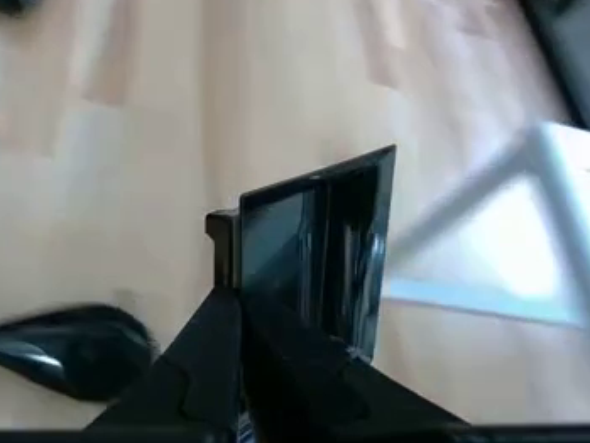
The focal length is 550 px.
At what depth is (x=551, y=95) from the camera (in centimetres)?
57.0

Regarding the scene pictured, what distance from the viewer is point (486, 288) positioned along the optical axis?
0.41 metres

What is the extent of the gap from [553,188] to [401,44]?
31.6 centimetres

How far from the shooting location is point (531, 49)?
0.60 metres

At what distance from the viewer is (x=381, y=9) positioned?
0.53m

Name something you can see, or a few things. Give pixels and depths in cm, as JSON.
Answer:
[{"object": "small black square plate", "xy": [311, 252], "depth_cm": 13.3}]

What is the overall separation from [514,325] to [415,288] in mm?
77

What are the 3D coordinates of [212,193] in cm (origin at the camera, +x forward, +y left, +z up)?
(34.7, 5.3, 1.8)

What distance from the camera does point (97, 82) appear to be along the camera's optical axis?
13.84 inches

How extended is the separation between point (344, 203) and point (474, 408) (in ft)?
0.85

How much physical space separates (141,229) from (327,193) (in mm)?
203

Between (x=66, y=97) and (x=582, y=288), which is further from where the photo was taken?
(x=66, y=97)

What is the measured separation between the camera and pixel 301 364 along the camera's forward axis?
0.243 ft

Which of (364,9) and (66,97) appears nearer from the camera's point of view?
(66,97)

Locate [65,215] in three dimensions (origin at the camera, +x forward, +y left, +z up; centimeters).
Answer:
(29.6, 13.0, 0.3)

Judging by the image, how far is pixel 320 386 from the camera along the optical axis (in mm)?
69

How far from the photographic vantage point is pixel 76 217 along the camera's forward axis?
0.979 feet

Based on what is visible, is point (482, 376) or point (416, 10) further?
point (416, 10)
